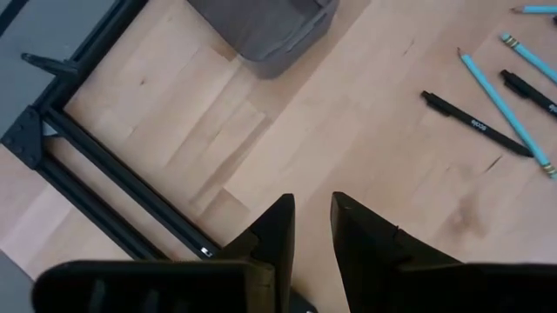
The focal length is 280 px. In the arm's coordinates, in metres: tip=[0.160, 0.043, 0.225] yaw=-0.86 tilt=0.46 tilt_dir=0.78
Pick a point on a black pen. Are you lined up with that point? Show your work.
Black pen: pixel (438, 103)
Where the gripper would land: (297, 196)
Offset right in the image ≈ 0.168 m
Offset up in the image ≈ 0.109 m
Image right, in the arm's axes = (cos(yaw), sin(yaw)) = (cos(-0.86), sin(-0.86)) = (0.652, -0.758)
Image up, in the arm's axes = (-sin(yaw), cos(yaw)) = (0.758, 0.652)
Move = offset right × image right + offset up × image up = 0.168 × (0.652, -0.758) + 0.109 × (0.758, 0.652) = (0.192, -0.056) m
New position = tip + move = (0.160, 0.043) + (0.192, -0.056) = (0.352, -0.013) m
Distance to move = √(0.192² + (-0.056)²) = 0.200 m
Lined up (within 0.02 m)? 0.200 ≥ 0.02, so no
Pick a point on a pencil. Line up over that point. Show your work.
Pencil: pixel (474, 69)
Where the gripper would land: (297, 196)
Offset right in the image ≈ 0.214 m
Offset up in the image ≈ 0.150 m
Image right, in the arm's axes = (cos(yaw), sin(yaw)) = (cos(-0.86), sin(-0.86)) = (0.652, -0.758)
Image up, in the arm's axes = (-sin(yaw), cos(yaw)) = (0.758, 0.652)
Move = offset right × image right + offset up × image up = 0.214 × (0.652, -0.758) + 0.150 × (0.758, 0.652) = (0.253, -0.064) m
New position = tip + move = (0.160, 0.043) + (0.253, -0.064) = (0.413, -0.021) m
Distance to move = √(0.253² + (-0.064)²) = 0.261 m
Lined up before the move (within 0.02 m)? 0.261 ≥ 0.02, so no
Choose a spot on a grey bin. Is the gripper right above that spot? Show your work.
Grey bin: pixel (271, 29)
Where the gripper would land: (297, 196)
Offset right in the image ≈ -0.030 m
Offset up in the image ≈ 0.213 m
Image right, in the arm's axes = (cos(yaw), sin(yaw)) = (cos(-0.86), sin(-0.86)) = (0.652, -0.758)
Image up, in the arm's axes = (-sin(yaw), cos(yaw)) = (0.758, 0.652)
Move = offset right × image right + offset up × image up = -0.030 × (0.652, -0.758) + 0.213 × (0.758, 0.652) = (0.142, 0.162) m
New position = tip + move = (0.160, 0.043) + (0.142, 0.162) = (0.302, 0.205) m
Distance to move = √(0.142² + 0.162²) = 0.215 m
Lined up (within 0.02 m)? 0.215 ≥ 0.02, so no
